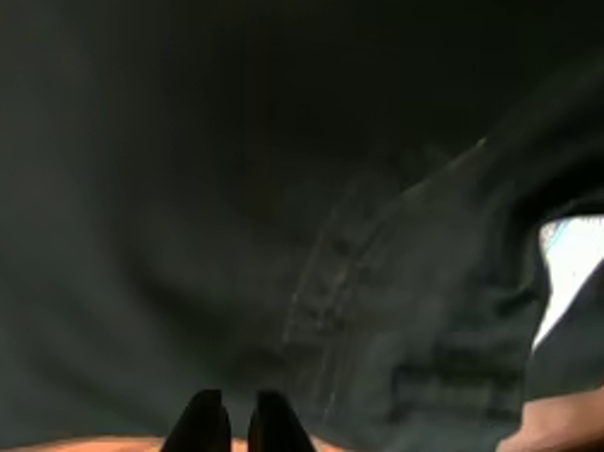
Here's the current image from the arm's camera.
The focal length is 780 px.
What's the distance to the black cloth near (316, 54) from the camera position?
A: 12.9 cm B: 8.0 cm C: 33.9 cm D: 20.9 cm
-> D
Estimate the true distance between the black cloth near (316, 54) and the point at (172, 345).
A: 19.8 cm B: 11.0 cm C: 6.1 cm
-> B
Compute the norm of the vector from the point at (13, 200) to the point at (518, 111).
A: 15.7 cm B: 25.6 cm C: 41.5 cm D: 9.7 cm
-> A
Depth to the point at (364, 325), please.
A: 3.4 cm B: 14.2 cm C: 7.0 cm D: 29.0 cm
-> D
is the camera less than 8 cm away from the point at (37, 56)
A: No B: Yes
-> A
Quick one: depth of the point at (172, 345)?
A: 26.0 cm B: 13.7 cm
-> A
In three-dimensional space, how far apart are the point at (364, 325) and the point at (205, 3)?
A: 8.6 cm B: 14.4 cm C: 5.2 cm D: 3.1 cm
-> B
